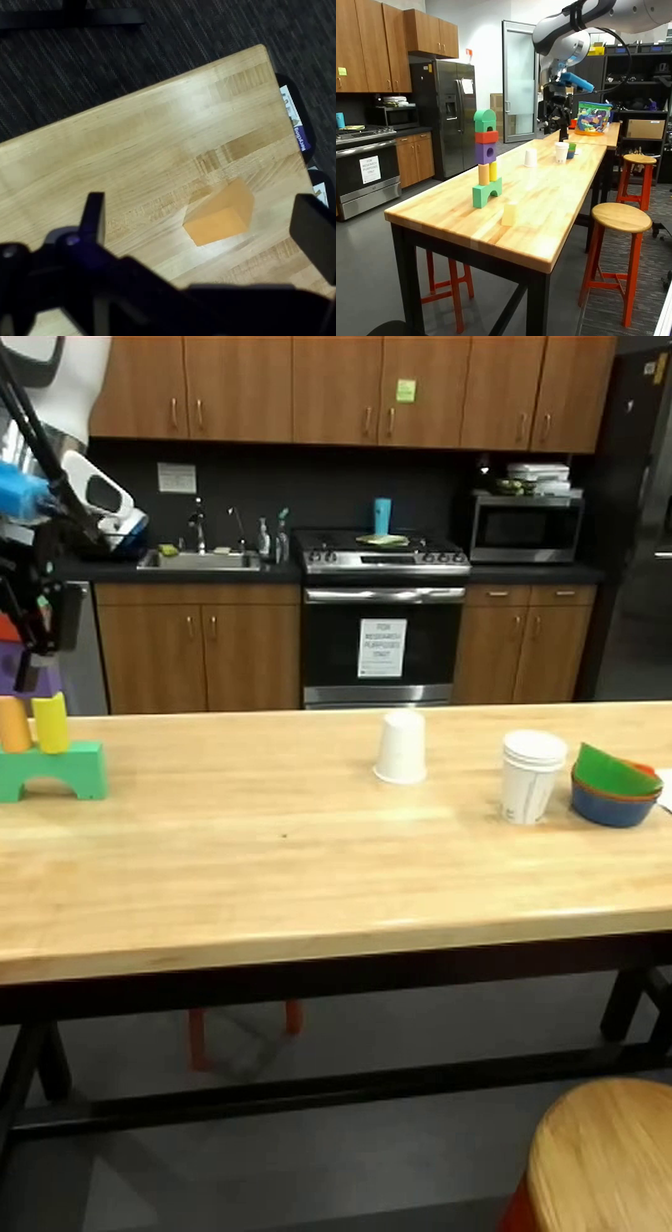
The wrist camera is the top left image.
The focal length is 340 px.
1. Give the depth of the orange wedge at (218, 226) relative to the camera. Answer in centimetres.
44 cm
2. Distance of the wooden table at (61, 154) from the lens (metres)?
0.40 m
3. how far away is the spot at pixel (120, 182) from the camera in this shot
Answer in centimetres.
43 cm
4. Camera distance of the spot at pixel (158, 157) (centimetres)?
44 cm
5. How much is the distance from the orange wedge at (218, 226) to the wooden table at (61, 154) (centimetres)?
21 cm
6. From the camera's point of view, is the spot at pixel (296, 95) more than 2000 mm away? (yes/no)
No
